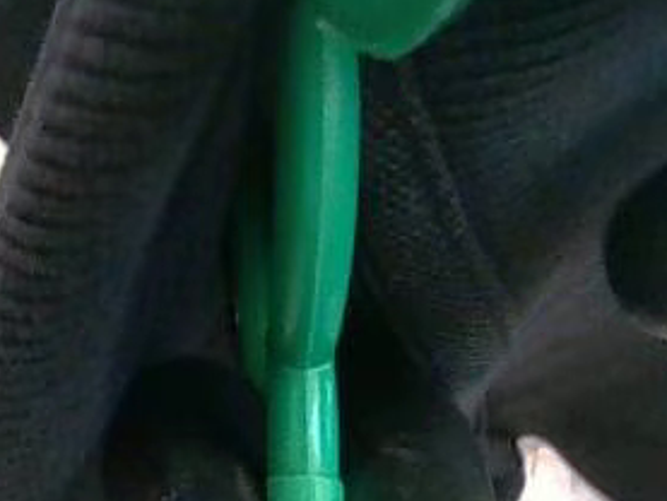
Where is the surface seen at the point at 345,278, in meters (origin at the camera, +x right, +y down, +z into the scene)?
(0.001, 0.002, 0.074)

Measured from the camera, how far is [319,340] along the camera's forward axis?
0.07 m

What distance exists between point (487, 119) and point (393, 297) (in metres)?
0.02

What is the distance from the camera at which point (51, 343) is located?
0.07 m

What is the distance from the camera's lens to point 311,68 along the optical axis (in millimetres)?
67

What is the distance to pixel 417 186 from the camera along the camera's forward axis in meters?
0.08

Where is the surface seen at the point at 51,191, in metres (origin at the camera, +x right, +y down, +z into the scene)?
(-0.020, -0.004, 0.066)

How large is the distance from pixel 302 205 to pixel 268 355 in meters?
0.01

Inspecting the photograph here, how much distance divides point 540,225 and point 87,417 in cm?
4.2

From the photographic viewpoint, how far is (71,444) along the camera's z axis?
2.95 inches

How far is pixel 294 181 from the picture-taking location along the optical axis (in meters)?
0.07

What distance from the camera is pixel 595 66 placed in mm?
78

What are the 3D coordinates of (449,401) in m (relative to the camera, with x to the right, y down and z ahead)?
(0.010, 0.014, 0.087)

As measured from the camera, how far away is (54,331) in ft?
0.23

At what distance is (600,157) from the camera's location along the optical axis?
8.4 centimetres

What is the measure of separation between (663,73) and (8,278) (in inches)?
2.08

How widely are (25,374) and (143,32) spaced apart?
0.03 metres
